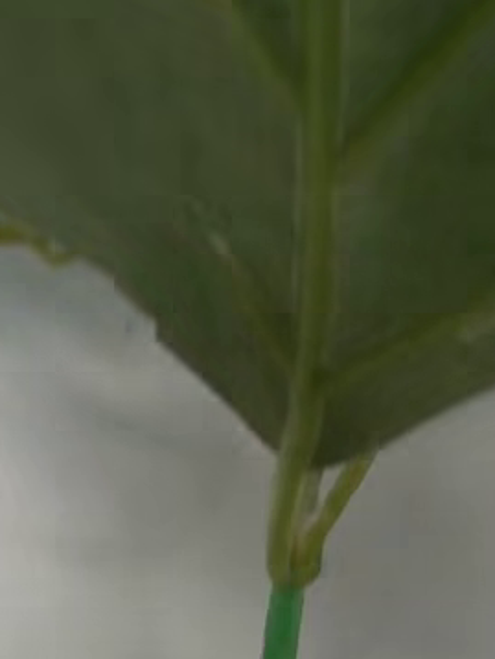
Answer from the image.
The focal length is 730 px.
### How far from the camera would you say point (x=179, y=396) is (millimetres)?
102 millimetres or so.

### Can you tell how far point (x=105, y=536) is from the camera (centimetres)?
The camera is 10.0 centimetres from point (x=105, y=536).

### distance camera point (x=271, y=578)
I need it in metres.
Approximately 0.099 metres.

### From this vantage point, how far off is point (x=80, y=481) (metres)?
The depth is 0.101 metres.

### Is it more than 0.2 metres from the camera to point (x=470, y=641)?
no

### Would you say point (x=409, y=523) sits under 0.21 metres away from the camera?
yes

